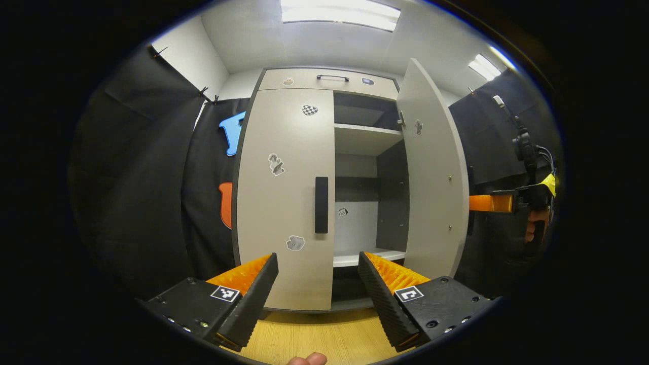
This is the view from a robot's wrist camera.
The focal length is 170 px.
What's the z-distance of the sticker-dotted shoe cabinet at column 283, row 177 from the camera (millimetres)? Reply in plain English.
Relative to the camera, the sticker-dotted shoe cabinet at column 283, row 177 sits at a depth of 381 mm.

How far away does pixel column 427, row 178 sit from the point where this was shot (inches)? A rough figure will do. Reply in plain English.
Pixel column 427, row 178 sits 14 in from the camera.

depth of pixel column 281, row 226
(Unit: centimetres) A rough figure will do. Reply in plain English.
Seen from the camera, pixel column 281, row 226 lies at a depth of 37 cm.

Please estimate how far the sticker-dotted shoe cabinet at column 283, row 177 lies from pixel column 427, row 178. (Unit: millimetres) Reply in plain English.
A straight line from the sticker-dotted shoe cabinet at column 283, row 177 to pixel column 427, row 178 would be 358 mm long.

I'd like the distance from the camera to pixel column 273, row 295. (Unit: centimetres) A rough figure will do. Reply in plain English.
The camera is separated from pixel column 273, row 295 by 34 cm.

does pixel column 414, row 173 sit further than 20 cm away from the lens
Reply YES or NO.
YES

